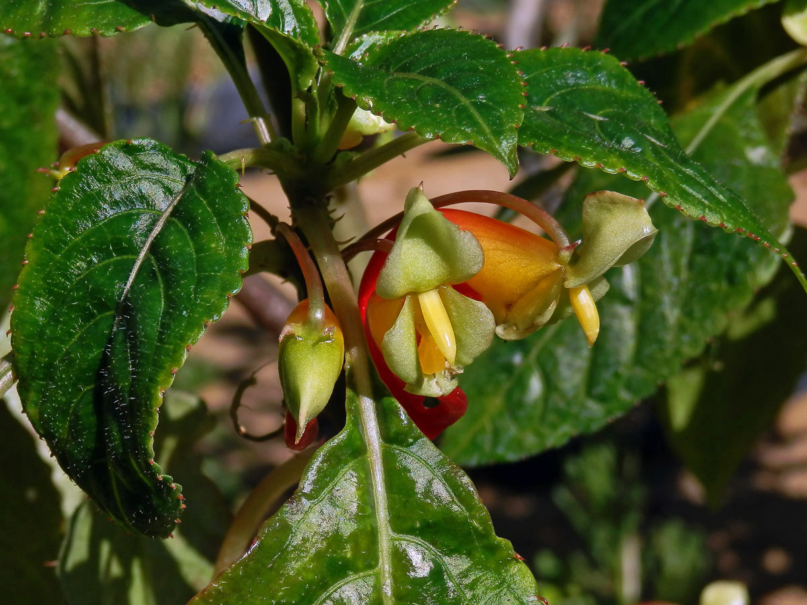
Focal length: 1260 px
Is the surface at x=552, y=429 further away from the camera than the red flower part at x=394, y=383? yes
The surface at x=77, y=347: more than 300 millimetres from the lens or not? no
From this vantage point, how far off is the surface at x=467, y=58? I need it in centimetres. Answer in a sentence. From the viewpoint of this photo, the surface at x=467, y=58 is 14.4 centimetres away.
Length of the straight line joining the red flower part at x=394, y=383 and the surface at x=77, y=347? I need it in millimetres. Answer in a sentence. In the real scene, the red flower part at x=394, y=383 and the surface at x=77, y=347 are separated by 40 millimetres, point to point.
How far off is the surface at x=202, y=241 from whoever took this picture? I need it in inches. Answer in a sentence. From where the picture was taken, the surface at x=202, y=241 is about 5.5 inches away.
